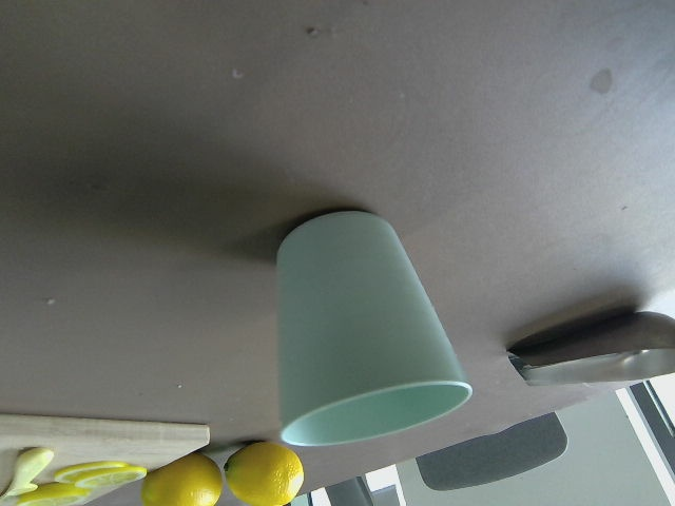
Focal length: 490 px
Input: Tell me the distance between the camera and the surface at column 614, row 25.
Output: The depth is 161 millimetres.
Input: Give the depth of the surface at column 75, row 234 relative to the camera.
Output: About 192 millimetres from the camera.
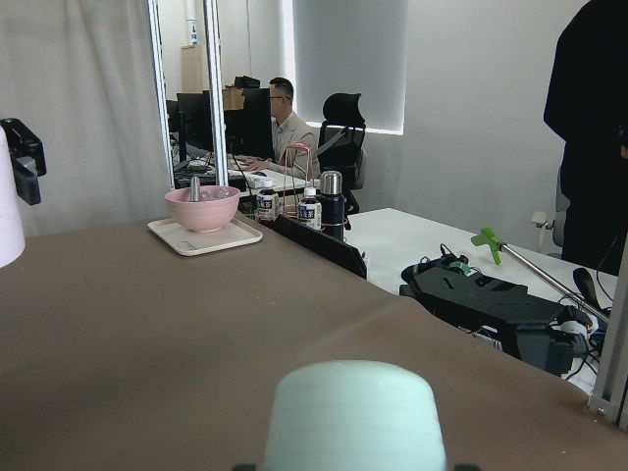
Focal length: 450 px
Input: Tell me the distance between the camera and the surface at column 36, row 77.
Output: The depth is 1605 millimetres.
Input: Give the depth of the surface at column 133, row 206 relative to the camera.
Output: About 1863 millimetres from the camera.
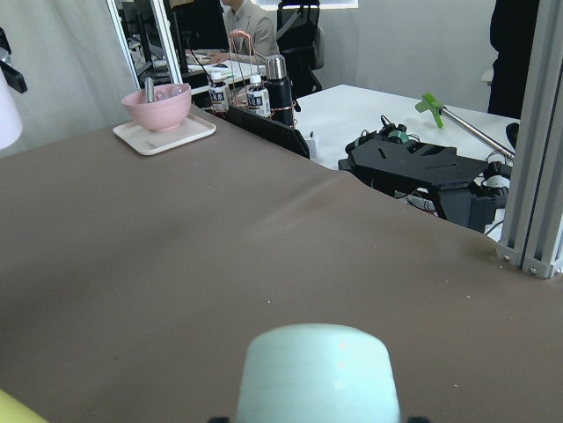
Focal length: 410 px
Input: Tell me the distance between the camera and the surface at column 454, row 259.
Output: The depth is 541 millimetres.
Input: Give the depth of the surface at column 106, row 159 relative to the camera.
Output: About 1041 millimetres from the camera.
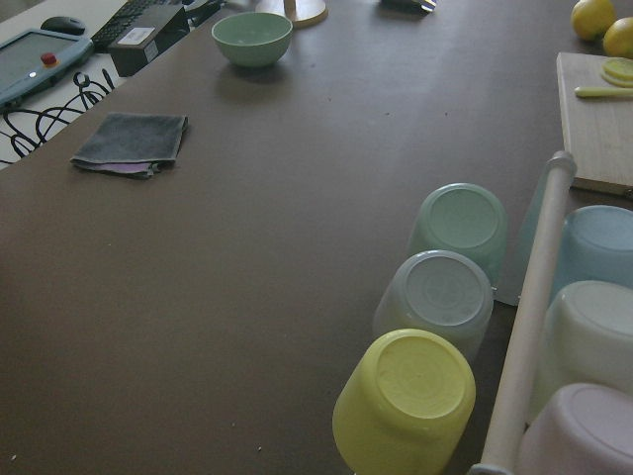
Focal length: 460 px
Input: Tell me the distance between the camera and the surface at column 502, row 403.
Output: The depth is 205 millimetres.
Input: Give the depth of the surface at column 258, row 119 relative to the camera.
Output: About 667 millimetres from the camera.
